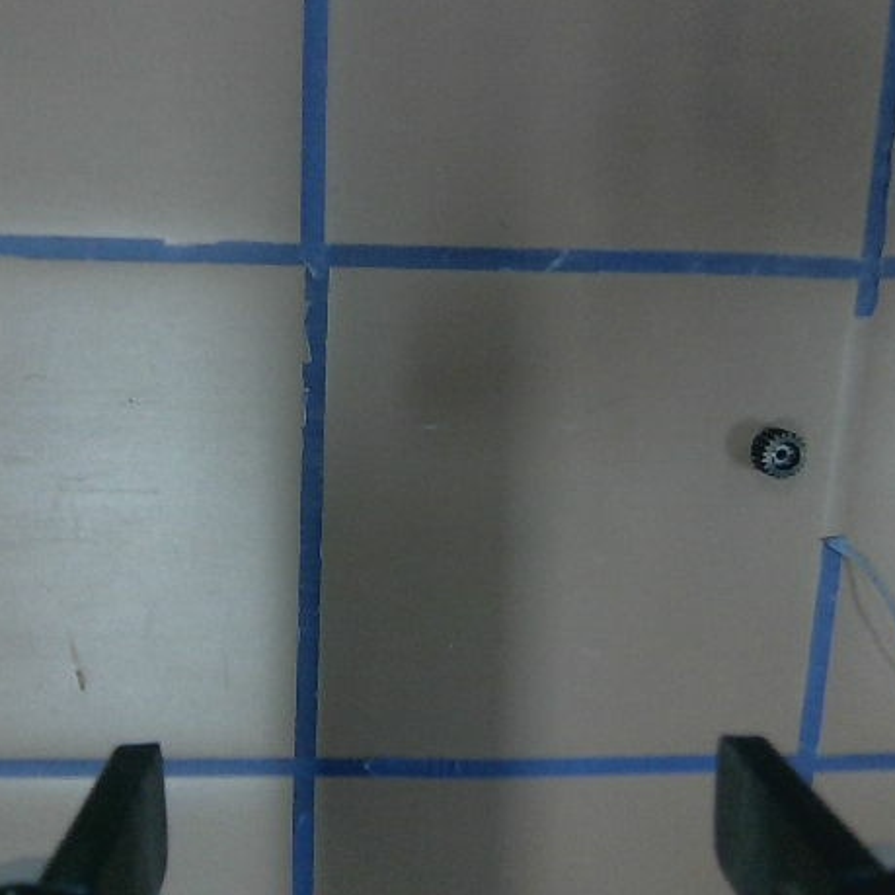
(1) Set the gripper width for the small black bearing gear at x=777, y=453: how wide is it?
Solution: My estimate is 24 mm.
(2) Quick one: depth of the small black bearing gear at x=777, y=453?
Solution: The depth is 404 mm.
